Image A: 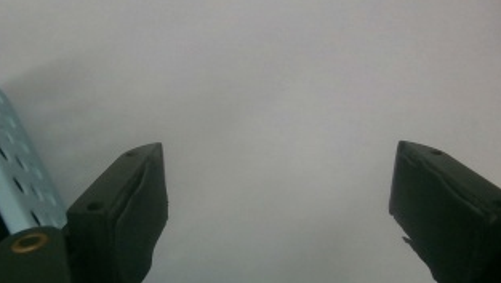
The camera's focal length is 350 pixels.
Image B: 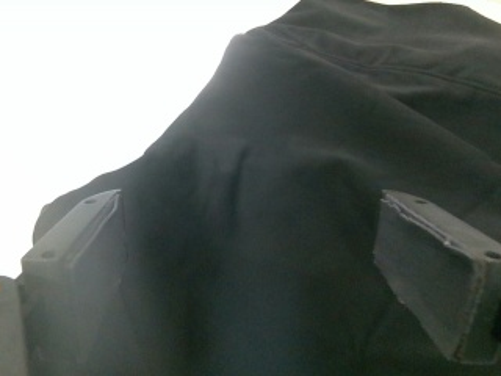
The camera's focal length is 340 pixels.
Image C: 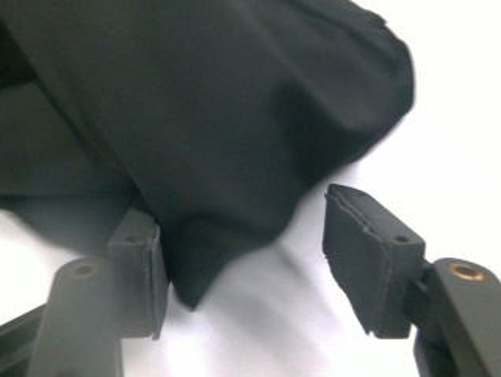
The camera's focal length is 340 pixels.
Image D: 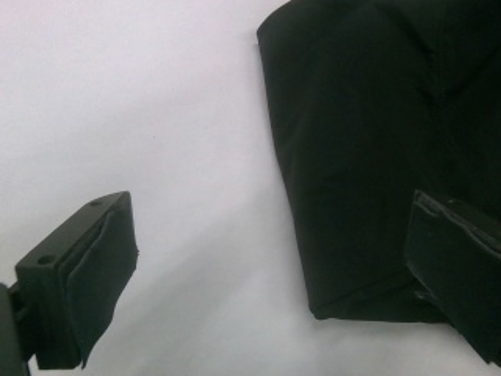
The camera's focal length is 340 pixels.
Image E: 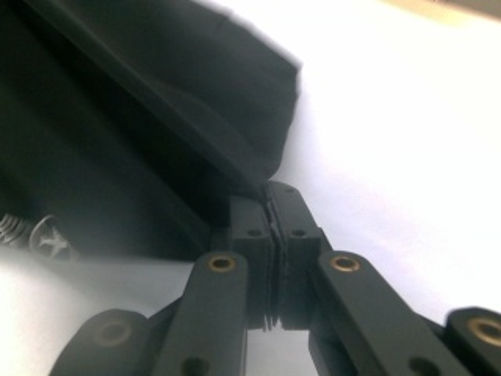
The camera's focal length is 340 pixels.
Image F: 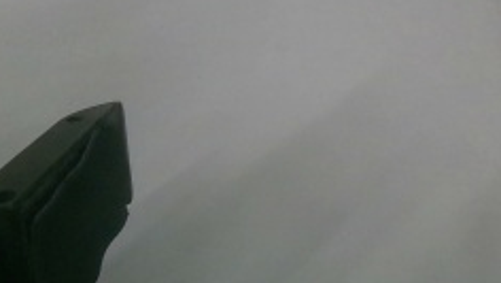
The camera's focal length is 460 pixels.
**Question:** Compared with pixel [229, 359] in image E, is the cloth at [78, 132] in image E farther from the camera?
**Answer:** yes

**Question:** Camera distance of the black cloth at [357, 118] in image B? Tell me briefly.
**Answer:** 8.2 in, roughly.

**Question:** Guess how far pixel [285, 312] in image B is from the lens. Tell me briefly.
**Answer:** Around 5.1 in.

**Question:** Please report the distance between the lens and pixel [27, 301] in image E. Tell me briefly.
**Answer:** Looks like 5.2 in.

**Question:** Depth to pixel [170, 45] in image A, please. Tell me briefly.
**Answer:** Close to 8.6 in.

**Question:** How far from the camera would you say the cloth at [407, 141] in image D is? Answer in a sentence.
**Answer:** I'd estimate 6.9 in.

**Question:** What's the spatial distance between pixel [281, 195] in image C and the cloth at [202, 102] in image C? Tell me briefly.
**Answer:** Best guess: 1.3 in.

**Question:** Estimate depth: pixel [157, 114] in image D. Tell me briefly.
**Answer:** Depth: 7.1 in.

